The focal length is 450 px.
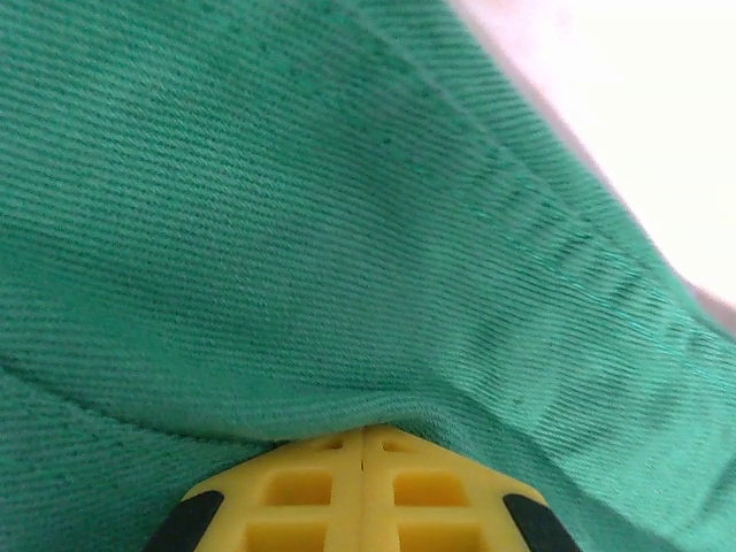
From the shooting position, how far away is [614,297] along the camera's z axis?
0.327ft

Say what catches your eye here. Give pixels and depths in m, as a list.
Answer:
- pants (288,230): 0.076 m

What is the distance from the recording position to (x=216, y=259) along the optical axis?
7.3cm

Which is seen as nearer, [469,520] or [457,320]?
[469,520]

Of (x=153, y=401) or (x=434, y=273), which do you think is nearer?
(x=153, y=401)

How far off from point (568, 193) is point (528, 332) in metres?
0.031

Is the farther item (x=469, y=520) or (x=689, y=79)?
(x=689, y=79)

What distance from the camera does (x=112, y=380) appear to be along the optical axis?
63 mm

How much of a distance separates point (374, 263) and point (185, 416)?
0.134ft

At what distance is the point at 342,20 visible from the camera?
74 mm

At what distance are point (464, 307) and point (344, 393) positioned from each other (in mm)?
30

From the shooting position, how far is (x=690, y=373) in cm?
11.3

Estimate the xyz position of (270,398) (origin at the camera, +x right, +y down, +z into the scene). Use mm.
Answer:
(-15, 20, 75)

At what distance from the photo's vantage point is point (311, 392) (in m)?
0.080

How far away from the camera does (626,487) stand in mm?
115

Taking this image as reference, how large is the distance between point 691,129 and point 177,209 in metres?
0.116

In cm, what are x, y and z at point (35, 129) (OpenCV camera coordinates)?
(-4.5, -2.1, 6.2)

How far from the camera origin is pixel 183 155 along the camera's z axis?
0.228ft
